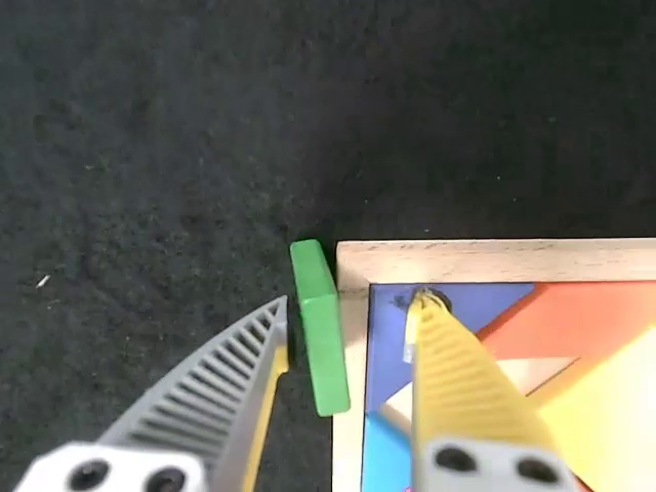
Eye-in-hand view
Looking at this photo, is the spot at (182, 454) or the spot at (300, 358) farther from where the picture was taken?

the spot at (300, 358)

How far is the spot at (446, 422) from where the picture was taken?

8 centimeters

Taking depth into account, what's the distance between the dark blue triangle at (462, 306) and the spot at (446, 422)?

6 centimeters

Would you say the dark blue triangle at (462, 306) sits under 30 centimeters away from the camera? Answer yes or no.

yes

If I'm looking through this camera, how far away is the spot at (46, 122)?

13 centimeters

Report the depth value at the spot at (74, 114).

12 centimeters

